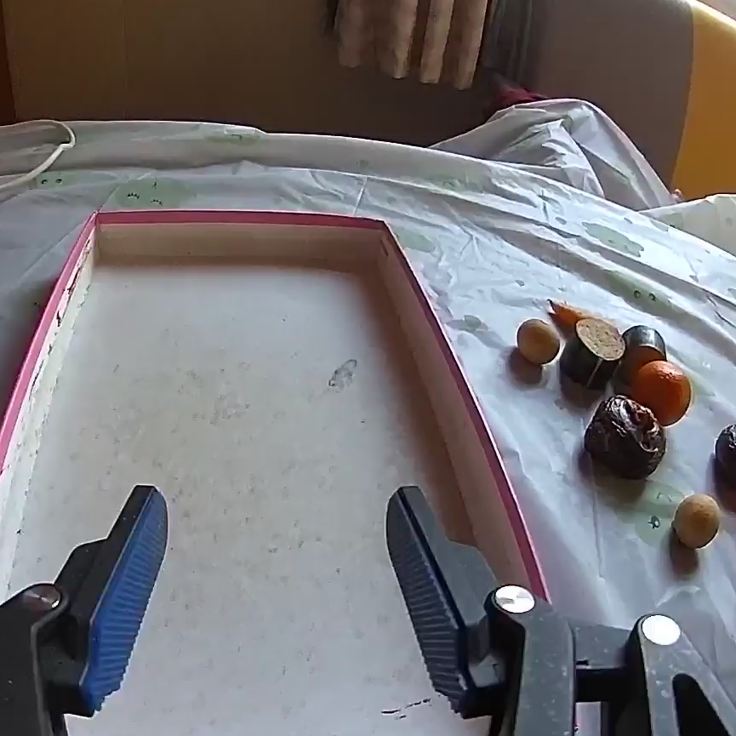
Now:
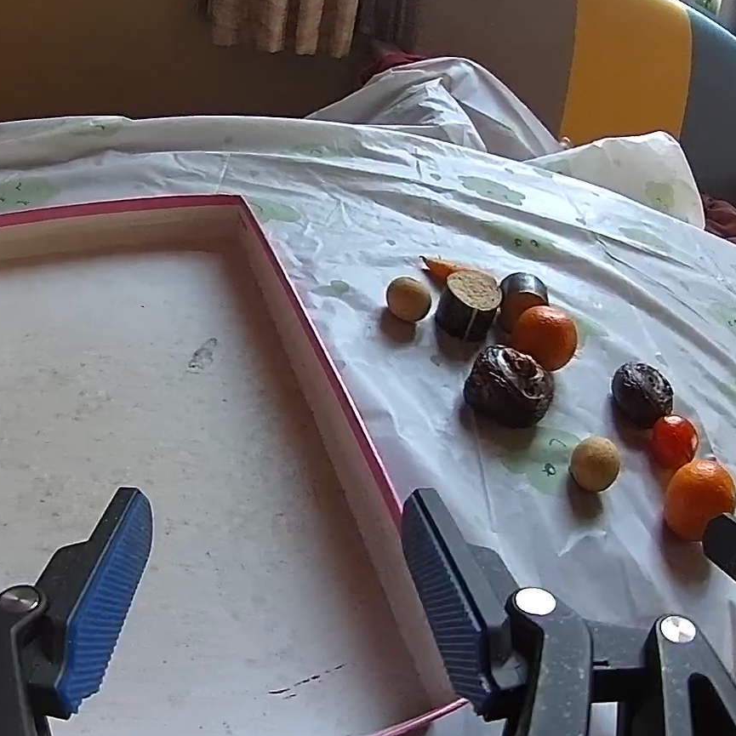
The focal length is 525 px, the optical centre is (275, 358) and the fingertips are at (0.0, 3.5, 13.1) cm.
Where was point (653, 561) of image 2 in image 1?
out of view
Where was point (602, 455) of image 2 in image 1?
[705, 512]
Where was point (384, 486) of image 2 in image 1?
[517, 524]
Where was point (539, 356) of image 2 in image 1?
[656, 411]
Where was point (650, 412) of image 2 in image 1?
out of view
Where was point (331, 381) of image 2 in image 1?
[471, 415]
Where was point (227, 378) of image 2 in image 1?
[365, 399]
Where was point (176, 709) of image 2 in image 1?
[289, 719]
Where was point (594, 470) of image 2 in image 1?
[696, 527]
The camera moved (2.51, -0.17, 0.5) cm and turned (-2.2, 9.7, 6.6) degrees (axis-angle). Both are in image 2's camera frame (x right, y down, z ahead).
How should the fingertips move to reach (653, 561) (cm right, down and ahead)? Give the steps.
Same point in image 1: out of view, so can't triangulate
Depth by eye ≈ 18.6 cm
Right of the camera ≈ 17.9 cm
Down from the camera ≈ 9.6 cm
Offset = (right, down, depth) - fingertips = (17.9, 9.6, 18.6) - (0.0, 3.5, 13.1) = (17.9, 6.1, 5.5) cm
Between the fingers? no
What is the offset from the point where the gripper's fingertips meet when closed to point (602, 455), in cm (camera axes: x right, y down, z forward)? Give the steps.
Same point in image 1: (705, 512)
Lens distortion: too large to triangulate
Depth by eye ≈ 20.9 cm
Right of the camera ≈ 15.4 cm
Down from the camera ≈ 4.6 cm
Offset = (right, down, depth) - fingertips = (15.4, 4.6, 20.9) - (0.0, 3.5, 13.1) = (15.4, 1.1, 7.8) cm
Between the fingers? no
